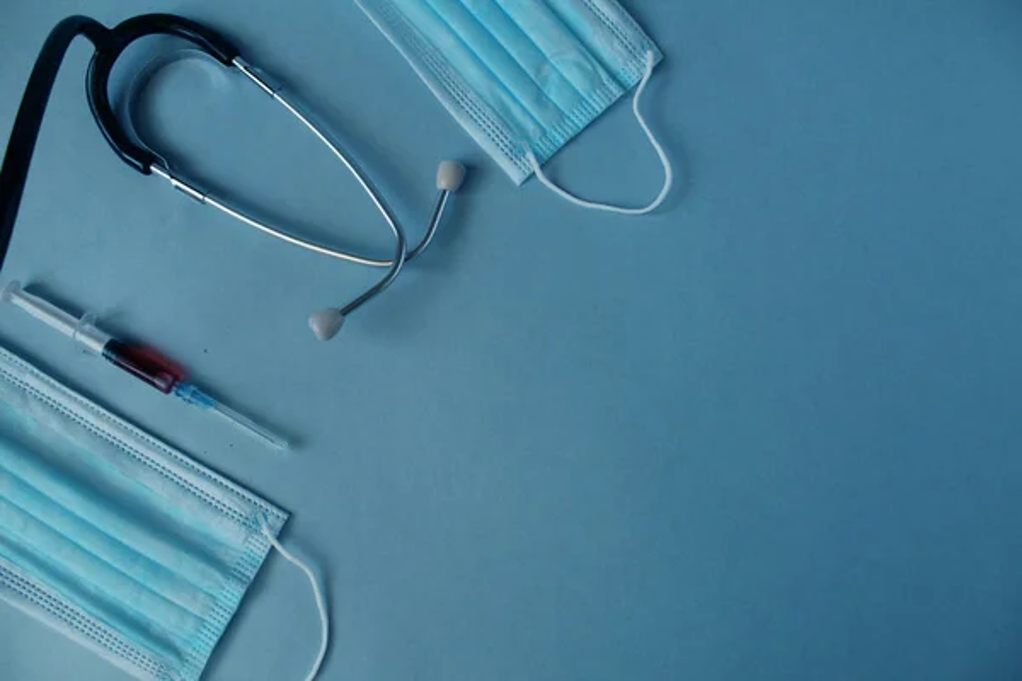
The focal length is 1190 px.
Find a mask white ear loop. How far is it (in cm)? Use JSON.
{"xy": [651, 140], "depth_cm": 60.5}
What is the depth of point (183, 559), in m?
0.58
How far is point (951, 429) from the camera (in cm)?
59.3
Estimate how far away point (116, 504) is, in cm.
58.9
